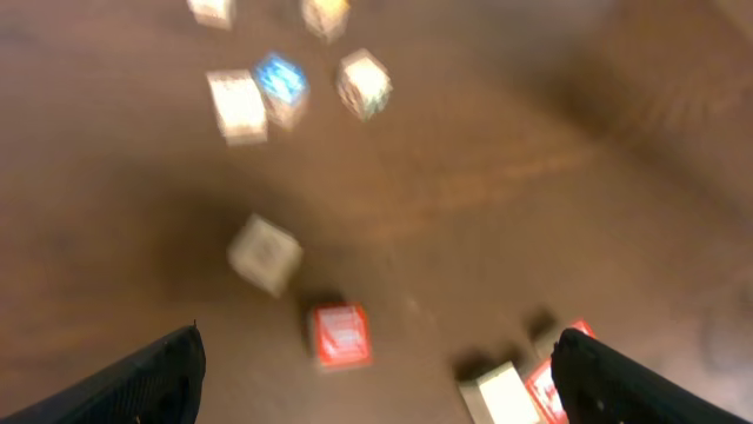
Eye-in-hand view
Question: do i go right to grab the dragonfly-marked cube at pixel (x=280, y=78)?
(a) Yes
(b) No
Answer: b

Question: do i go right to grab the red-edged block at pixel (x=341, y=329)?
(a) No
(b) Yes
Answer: a

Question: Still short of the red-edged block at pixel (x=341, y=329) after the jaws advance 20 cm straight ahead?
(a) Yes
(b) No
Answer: b

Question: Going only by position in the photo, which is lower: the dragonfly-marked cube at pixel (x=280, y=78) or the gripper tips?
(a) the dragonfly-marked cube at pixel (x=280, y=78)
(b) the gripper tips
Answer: b

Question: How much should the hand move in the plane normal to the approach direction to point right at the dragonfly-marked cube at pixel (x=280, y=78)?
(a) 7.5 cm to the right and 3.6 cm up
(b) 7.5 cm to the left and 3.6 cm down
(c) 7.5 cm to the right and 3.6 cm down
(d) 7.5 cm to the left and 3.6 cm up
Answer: d

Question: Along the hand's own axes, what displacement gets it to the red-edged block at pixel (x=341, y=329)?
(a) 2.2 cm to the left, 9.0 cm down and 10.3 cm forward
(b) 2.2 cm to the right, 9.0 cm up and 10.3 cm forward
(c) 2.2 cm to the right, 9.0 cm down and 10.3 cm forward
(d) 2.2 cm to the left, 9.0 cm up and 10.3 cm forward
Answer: a

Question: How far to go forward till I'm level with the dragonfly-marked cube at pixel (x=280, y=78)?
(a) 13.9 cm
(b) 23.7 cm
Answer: b

